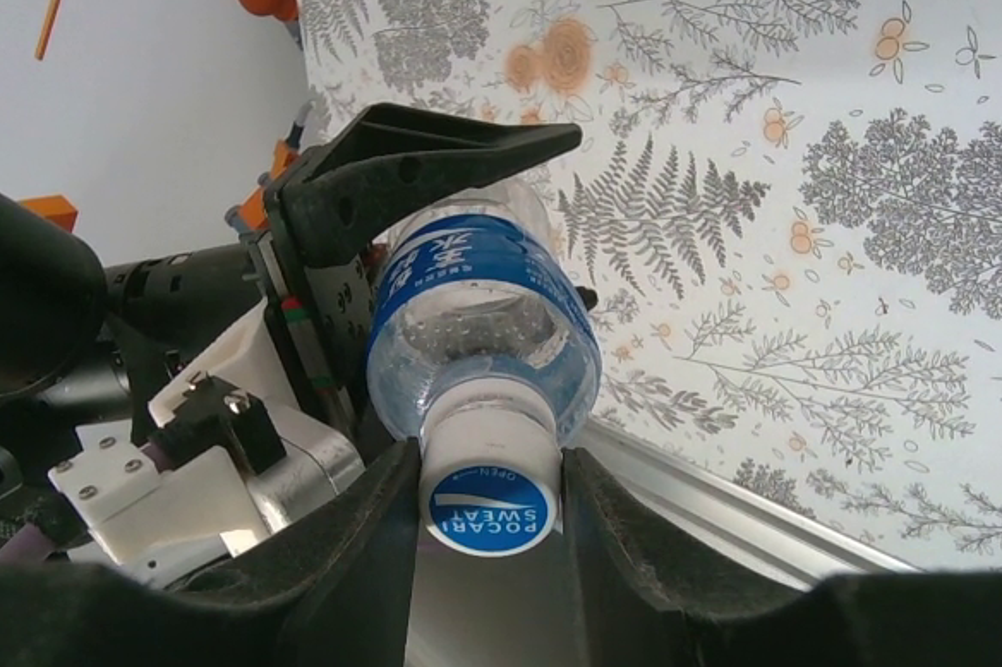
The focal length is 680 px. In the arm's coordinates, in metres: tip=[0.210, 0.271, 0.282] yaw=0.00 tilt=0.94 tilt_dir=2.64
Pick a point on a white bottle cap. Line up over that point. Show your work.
White bottle cap: at (491, 460)
Going straight down, the gripper lands at: (951, 241)
Offset right in the image ≈ 0.013 m, ignoring height (the point only appears left of the landing spot because of the viewpoint)
Offset up in the image ≈ 0.010 m, ignoring height (the point only appears below the landing spot because of the viewpoint)
Image right, in the arm's axes = (cos(yaw), sin(yaw)) = (cos(0.00), sin(0.00)) = (1.000, 0.000)
Image up, in the arm's axes = (-sin(yaw), cos(yaw)) = (0.000, 1.000)
Move = offset right * image right + offset up * image up = 0.013 * (1.000, 0.000) + 0.010 * (0.000, 1.000) = (0.013, 0.010) m
New position = tip + move = (0.210, 0.271) + (0.013, 0.010) = (0.223, 0.281) m
Distance to move = sqrt(0.013^2 + 0.010^2) = 0.016 m
Lined up already (within 0.02 m)? 0.016 < 0.02, so yes
